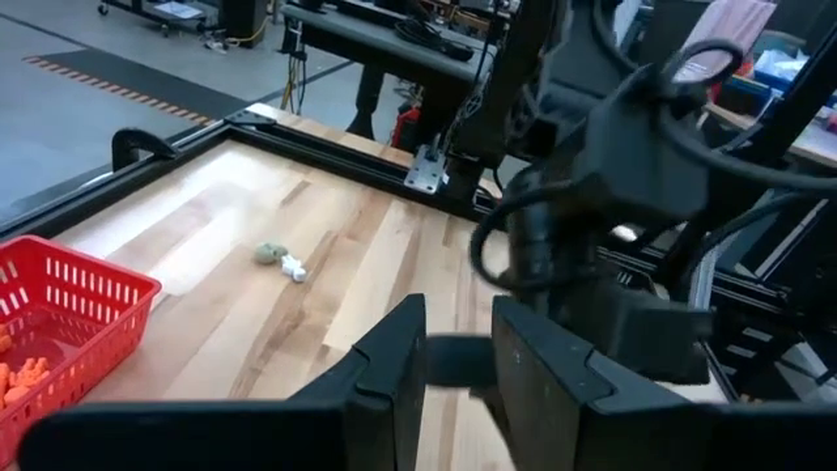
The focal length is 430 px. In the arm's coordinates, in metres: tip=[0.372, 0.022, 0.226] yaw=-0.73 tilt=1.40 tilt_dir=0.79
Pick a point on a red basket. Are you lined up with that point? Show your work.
Red basket: at (73, 300)
Spot straight below the gripper: below the image
Error right in the image ~ -0.229 m
Error up in the image ~ 0.171 m
Image right, in the arm's axes = (cos(yaw), sin(yaw)) = (cos(-0.73), sin(-0.73)) = (0.745, -0.667)
Image up, in the arm's axes = (-sin(yaw), cos(yaw)) = (0.667, 0.745)
Move = error right * image right + error up * image up = -0.229 * (0.745, -0.667) + 0.171 * (0.667, 0.745) = (-0.057, 0.280) m
New position = tip + move = (0.372, 0.022) + (-0.057, 0.280) = (0.315, 0.302) m
Distance to move = sqrt((-0.057)**2 + 0.280**2) = 0.286 m
Lined up (within 0.02 m)? 0.286 >= 0.02, so no
